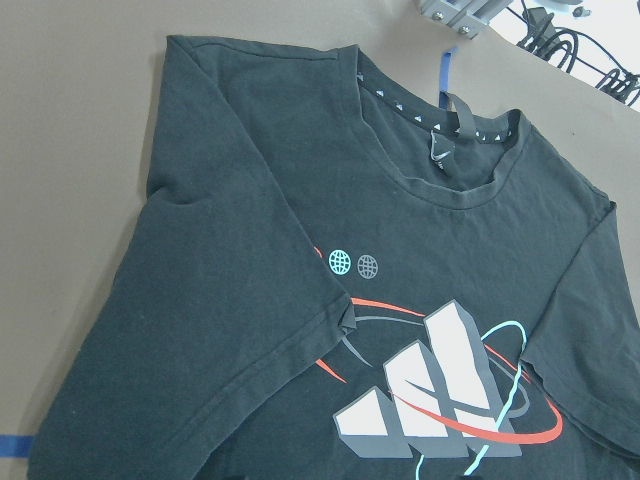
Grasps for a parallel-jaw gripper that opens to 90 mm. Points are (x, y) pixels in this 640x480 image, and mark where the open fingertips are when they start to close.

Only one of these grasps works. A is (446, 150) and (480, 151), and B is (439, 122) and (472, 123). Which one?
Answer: B

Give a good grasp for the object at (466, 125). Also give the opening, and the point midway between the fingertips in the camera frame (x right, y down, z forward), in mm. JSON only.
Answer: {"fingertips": [[436, 126], [476, 117]], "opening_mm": 53, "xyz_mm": [122, -108, 415]}

